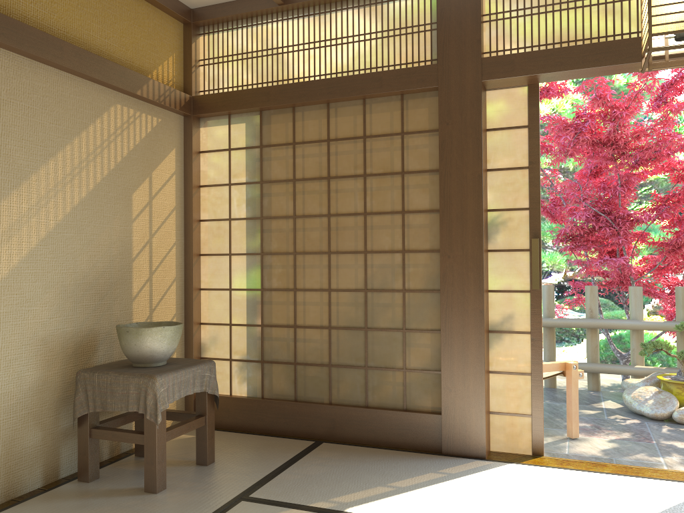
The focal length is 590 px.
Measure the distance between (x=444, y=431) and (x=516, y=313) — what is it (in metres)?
0.83

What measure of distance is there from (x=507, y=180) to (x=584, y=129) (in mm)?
2418

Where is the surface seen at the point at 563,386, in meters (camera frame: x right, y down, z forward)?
(2.42, 1.42, 6.49)

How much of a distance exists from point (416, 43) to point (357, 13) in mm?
469

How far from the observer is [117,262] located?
11.9 feet

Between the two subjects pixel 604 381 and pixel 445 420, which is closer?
pixel 445 420

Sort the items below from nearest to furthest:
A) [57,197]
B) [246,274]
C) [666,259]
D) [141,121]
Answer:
[57,197] < [141,121] < [246,274] < [666,259]

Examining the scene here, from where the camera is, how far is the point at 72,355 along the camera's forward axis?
3304 millimetres

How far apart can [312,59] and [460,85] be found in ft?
3.48

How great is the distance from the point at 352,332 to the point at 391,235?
0.69 meters

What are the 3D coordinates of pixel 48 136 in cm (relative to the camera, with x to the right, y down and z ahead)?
(-157, -64, 317)

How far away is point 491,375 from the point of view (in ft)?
12.0

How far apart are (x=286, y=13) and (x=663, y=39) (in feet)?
8.81

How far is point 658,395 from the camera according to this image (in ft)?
15.9

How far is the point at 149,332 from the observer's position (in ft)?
10.3

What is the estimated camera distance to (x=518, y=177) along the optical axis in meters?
3.61

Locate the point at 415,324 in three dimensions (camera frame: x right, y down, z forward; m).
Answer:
(0.46, 0.43, 3.72)

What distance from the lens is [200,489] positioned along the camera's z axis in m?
3.02

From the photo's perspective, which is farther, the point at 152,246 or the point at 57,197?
the point at 152,246

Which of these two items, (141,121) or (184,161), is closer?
(141,121)

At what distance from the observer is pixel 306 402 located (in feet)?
13.0

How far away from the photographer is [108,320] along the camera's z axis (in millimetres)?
3562

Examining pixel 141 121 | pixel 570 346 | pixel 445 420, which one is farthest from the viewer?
pixel 570 346
